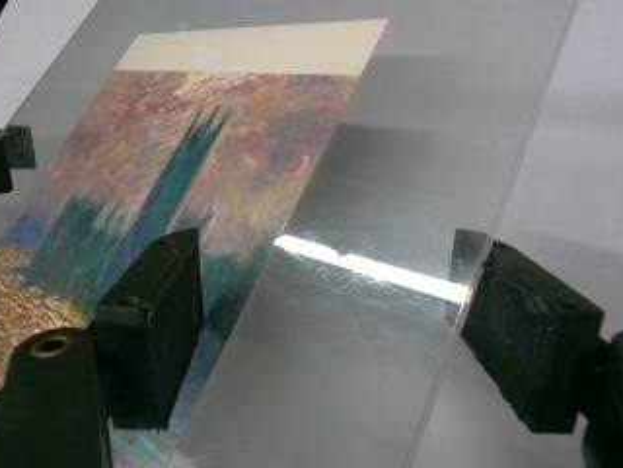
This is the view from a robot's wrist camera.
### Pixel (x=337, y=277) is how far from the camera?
8.8 centimeters

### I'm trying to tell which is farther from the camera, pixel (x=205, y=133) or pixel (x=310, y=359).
pixel (x=205, y=133)

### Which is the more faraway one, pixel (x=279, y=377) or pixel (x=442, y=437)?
pixel (x=442, y=437)

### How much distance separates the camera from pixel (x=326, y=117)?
11.0 centimeters

